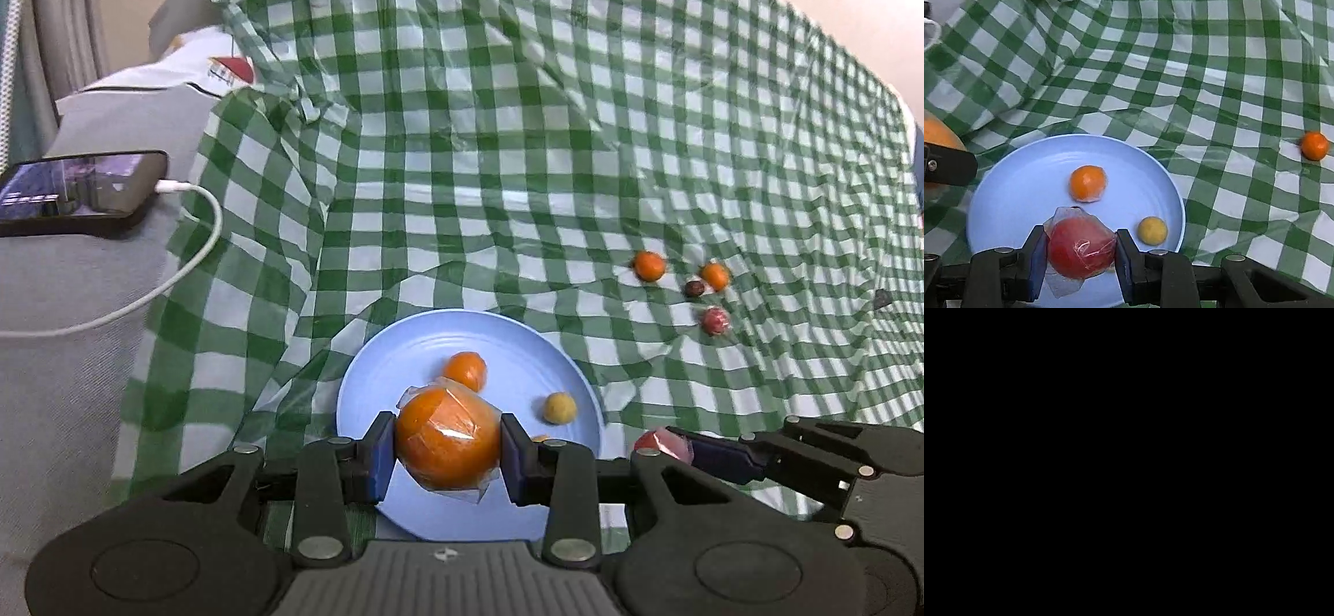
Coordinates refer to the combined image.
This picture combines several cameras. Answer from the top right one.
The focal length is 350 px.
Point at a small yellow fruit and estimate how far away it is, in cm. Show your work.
Position in the image: (1152, 229)
Opposite edges: (1137, 226), (1167, 236)
Size in the image = sqrt((1167 - 1137)**2 + (236 - 226)**2) = 32 px
Actual size ~ 2.8 cm
Distance from the camera = focal length * actual size / size in the image = 350 * 2.8 / 32 = 30.6 cm
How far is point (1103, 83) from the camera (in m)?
0.484
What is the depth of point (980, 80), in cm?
38.0
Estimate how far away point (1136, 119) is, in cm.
42.0
